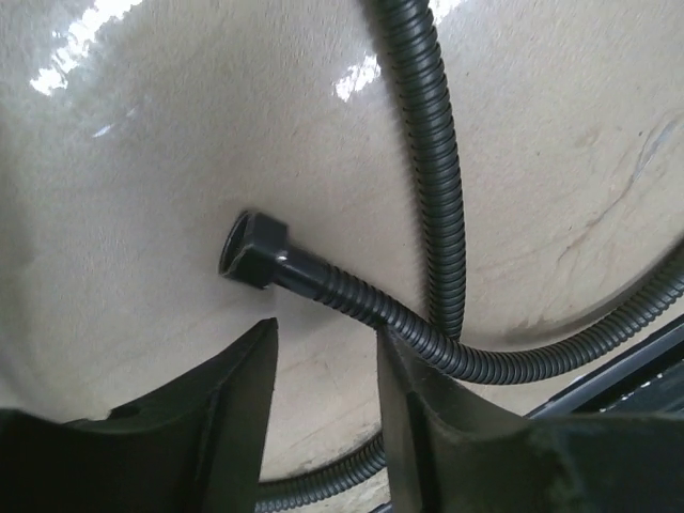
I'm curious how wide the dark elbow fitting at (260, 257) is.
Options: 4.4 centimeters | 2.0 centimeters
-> 2.0 centimeters
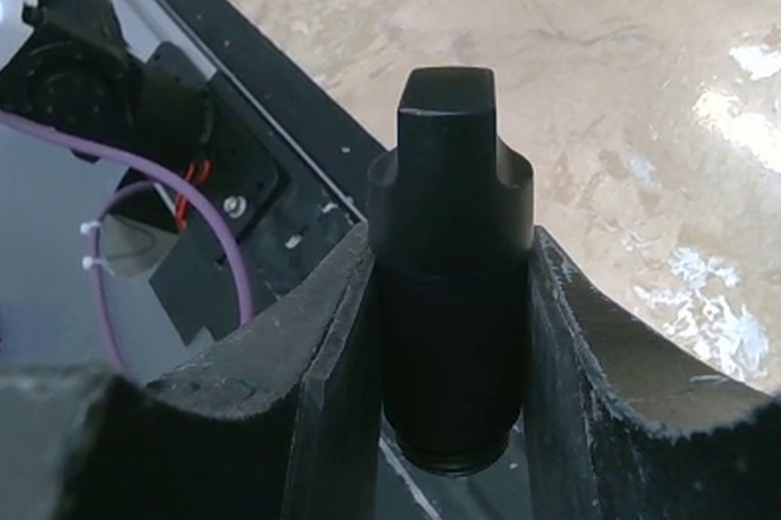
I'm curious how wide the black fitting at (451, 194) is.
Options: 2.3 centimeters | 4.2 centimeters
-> 2.3 centimeters
